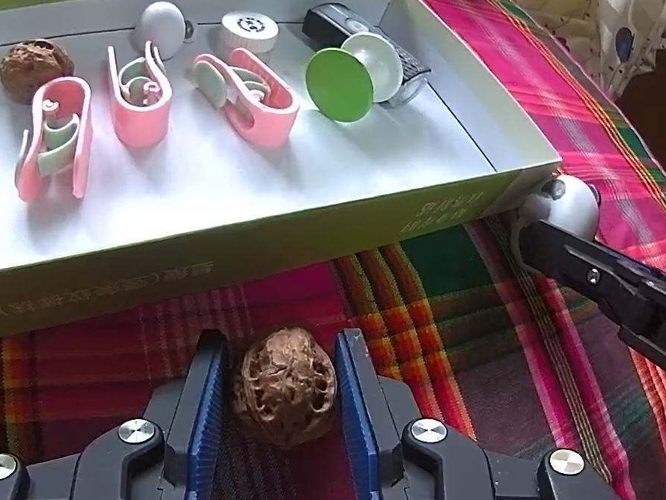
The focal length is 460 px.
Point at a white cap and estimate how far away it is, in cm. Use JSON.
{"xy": [248, 30], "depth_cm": 19.2}
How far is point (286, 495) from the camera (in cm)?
10.9
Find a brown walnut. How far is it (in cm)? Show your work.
Position in the image: (285, 385)
Edge pixels: (237, 420), (331, 363)
Span in pixels = sqrt((331 - 237)^2 + (420 - 363)^2) = 110 px
Actual span: about 2.7 cm
Depth = focal length * actual span / span in pixels = 460 * 2.7 / 110 = 11.3 cm
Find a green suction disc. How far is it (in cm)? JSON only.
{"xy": [339, 84], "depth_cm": 18.7}
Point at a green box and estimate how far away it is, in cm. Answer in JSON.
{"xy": [160, 272], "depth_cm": 11.6}
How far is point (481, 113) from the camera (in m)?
0.210
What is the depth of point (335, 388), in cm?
10.9
